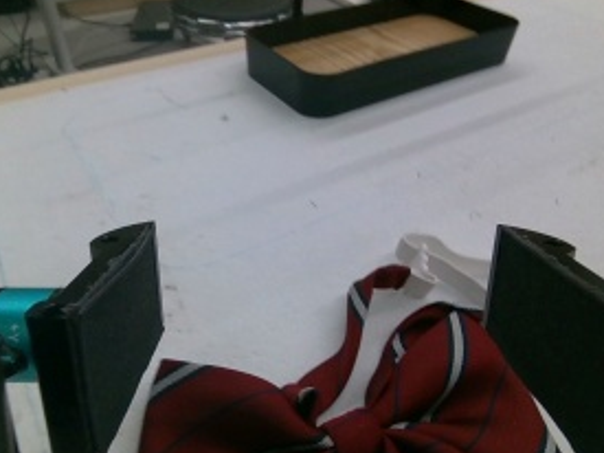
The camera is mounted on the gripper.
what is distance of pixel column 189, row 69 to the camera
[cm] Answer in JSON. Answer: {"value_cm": 36.0}
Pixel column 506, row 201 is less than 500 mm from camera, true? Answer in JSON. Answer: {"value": true}
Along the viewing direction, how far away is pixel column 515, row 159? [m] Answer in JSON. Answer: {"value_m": 0.285}
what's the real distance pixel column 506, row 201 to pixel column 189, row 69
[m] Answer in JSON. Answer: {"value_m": 0.243}
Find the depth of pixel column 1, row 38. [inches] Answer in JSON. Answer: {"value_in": 81.8}
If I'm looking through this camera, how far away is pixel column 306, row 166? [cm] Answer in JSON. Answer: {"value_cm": 27.1}
